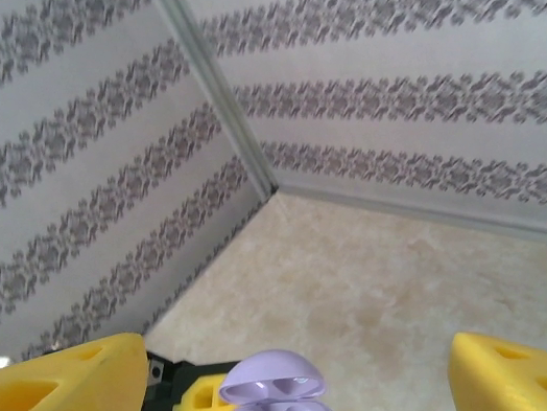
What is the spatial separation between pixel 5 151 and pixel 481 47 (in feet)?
2.155

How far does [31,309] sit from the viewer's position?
66.7 centimetres

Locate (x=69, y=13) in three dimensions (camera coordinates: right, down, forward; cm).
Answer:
(-31.1, -29.4, 63.4)

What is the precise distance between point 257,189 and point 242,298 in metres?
0.322

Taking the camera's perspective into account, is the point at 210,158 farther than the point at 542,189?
Yes

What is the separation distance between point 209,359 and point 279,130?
1.456ft

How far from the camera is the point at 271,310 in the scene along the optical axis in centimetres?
66.5

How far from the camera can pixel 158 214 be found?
798mm

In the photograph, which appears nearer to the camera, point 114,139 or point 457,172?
point 457,172

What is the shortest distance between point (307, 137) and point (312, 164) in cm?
6.7

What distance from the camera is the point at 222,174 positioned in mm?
890

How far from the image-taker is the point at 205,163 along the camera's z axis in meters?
0.853

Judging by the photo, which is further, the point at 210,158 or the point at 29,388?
the point at 210,158

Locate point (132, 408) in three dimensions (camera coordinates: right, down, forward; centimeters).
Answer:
(-3.0, 4.3, 9.0)

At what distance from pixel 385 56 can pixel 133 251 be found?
55.0 cm

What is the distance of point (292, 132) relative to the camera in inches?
31.58

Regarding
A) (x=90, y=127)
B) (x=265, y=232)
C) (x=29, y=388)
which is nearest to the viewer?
(x=29, y=388)

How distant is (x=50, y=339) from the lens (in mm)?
695

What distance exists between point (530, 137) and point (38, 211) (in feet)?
2.344

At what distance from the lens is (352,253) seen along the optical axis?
68.4 centimetres

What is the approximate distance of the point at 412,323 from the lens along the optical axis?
54.3cm

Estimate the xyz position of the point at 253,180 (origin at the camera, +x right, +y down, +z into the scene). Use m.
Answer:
(-0.046, -0.058, 0.951)

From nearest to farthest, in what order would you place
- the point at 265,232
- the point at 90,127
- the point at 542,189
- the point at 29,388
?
1. the point at 29,388
2. the point at 542,189
3. the point at 90,127
4. the point at 265,232
